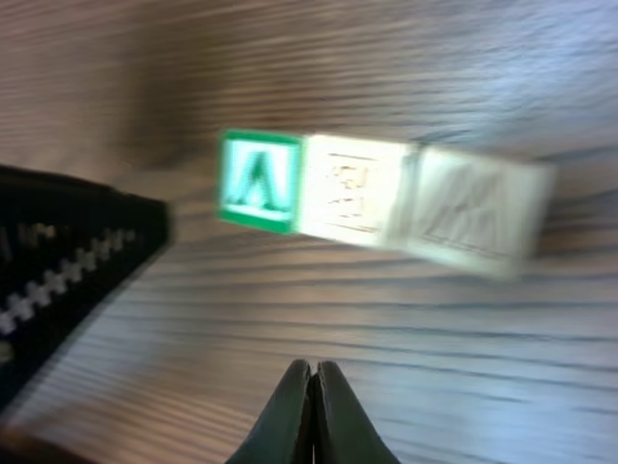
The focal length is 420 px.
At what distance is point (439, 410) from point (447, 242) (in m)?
0.07

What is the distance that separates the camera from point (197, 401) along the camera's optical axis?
0.20 metres

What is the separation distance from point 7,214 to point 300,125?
0.10 metres

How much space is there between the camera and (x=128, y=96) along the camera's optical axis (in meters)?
0.19

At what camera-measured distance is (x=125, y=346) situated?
8.62 inches

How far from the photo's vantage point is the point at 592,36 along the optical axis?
11.1 cm

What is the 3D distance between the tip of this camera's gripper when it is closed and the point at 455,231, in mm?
52

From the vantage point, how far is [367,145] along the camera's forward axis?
0.11 metres

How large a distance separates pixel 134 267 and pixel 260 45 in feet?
0.30

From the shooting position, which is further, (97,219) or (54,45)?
(54,45)

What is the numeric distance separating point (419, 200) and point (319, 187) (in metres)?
0.03

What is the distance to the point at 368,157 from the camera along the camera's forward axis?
113mm

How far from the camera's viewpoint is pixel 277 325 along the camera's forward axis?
174 millimetres

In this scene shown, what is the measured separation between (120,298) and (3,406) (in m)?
0.12

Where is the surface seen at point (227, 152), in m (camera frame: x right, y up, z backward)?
(-0.026, 0.025, -0.134)

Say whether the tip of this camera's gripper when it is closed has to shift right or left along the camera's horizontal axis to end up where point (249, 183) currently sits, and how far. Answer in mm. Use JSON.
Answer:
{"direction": "left", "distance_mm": 19}

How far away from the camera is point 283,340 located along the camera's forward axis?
6.83 inches

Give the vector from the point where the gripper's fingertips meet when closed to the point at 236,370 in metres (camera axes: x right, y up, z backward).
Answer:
(-0.033, -0.028, -0.093)

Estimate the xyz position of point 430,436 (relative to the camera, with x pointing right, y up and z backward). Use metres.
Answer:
(0.045, -0.075, -0.152)

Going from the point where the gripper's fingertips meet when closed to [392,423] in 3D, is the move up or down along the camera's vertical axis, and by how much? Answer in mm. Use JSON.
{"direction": "down", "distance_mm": 38}

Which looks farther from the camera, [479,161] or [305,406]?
[479,161]

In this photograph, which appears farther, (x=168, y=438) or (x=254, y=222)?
(x=168, y=438)

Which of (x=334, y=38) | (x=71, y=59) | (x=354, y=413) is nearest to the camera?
(x=354, y=413)

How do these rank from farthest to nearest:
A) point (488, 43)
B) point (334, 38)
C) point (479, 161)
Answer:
point (334, 38) → point (488, 43) → point (479, 161)

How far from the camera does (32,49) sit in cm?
21.2

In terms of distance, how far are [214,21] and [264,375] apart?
147mm

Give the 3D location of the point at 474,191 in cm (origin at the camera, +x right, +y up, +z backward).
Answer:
(4.1, 1.0, -10.3)
